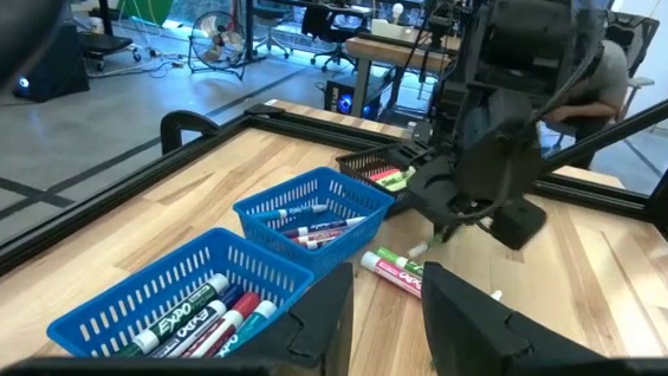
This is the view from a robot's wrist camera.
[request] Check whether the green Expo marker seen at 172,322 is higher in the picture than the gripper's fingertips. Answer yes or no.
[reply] No.
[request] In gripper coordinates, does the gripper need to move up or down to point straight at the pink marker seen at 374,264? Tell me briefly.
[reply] It's down in the gripper's frame.
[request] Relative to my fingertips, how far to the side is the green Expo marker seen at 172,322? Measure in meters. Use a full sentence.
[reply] The arm's lateral step to align the jaws with the green Expo marker seen at 172,322 is 0.158 meters left.
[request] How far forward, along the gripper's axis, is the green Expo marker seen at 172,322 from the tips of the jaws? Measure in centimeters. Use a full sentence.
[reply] Ignoring sideways offset, the green Expo marker seen at 172,322 is ahead of the fingertips along the gripper's axis by 16.2 centimeters.
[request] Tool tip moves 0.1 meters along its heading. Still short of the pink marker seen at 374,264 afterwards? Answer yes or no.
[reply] yes
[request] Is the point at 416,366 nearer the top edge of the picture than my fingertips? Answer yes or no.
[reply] No.
